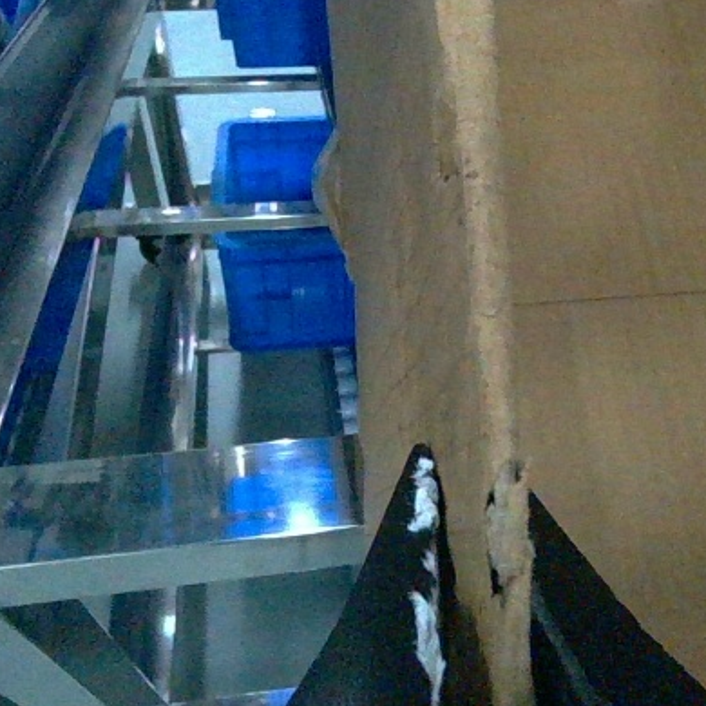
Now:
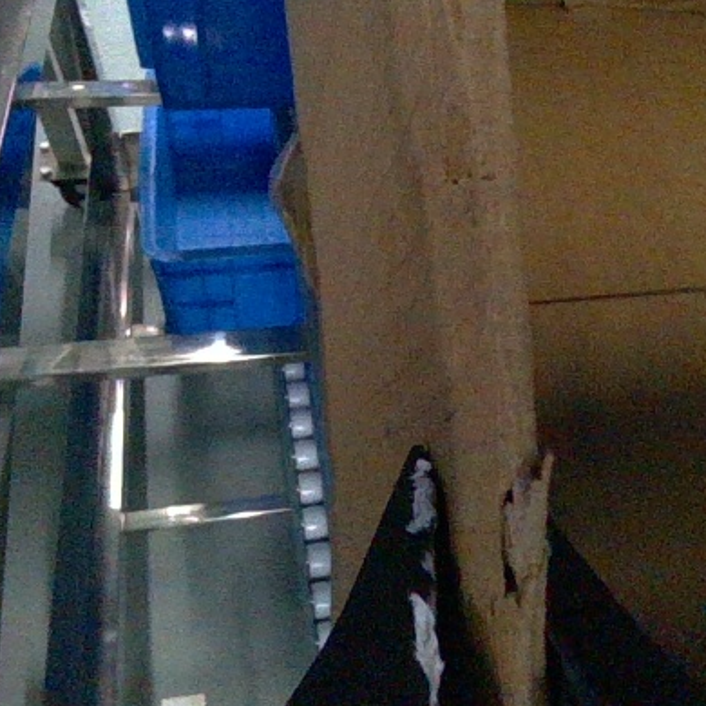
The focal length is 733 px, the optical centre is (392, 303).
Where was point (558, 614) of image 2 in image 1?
on the gripper
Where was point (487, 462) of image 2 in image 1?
on the gripper
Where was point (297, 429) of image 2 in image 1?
[344, 409]
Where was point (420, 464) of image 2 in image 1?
on the gripper
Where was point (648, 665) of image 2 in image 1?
on the gripper
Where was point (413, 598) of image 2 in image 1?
on the gripper
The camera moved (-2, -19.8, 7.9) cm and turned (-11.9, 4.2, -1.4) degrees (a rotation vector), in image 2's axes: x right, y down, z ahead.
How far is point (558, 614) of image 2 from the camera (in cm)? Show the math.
Match in image 1: it moves with the camera, so can't triangulate
Estimated depth ≈ 6.9 cm
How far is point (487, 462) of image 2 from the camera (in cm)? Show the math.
Match in image 1: it moves with the camera, so can't triangulate
Estimated depth ≈ 7.3 cm
